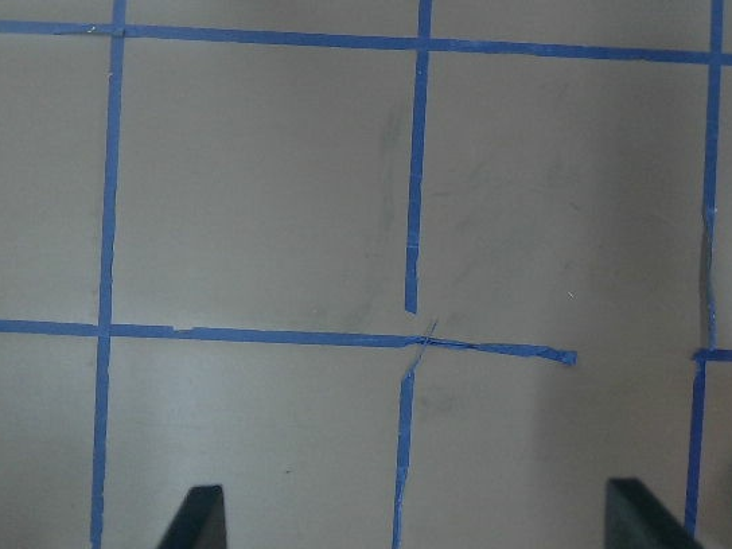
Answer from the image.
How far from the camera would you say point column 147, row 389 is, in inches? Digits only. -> 19.7
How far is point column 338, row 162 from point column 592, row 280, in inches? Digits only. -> 8.9
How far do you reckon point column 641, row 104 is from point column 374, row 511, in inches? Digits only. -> 15.5
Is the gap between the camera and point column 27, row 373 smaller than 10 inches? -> no
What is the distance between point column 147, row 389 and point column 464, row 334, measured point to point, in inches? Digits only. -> 10.2
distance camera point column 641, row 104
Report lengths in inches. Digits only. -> 19.8
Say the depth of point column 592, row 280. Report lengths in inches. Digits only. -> 19.9
